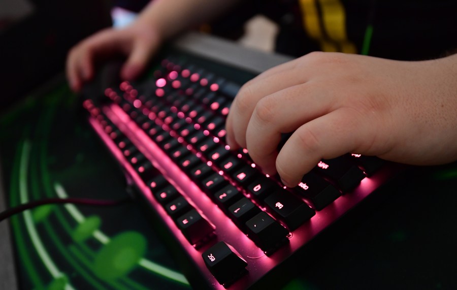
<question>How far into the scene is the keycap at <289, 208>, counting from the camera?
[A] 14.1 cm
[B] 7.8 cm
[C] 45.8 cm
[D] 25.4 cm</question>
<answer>D</answer>
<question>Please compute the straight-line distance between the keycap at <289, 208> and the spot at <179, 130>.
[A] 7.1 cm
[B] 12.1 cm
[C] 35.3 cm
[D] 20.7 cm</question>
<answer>B</answer>
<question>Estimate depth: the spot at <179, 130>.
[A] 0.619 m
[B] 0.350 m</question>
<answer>B</answer>
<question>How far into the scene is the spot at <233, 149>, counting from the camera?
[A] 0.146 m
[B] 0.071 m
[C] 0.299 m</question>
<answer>C</answer>
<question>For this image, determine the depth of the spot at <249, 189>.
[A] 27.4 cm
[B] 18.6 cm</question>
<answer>A</answer>
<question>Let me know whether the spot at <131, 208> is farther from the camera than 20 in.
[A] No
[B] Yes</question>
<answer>A</answer>
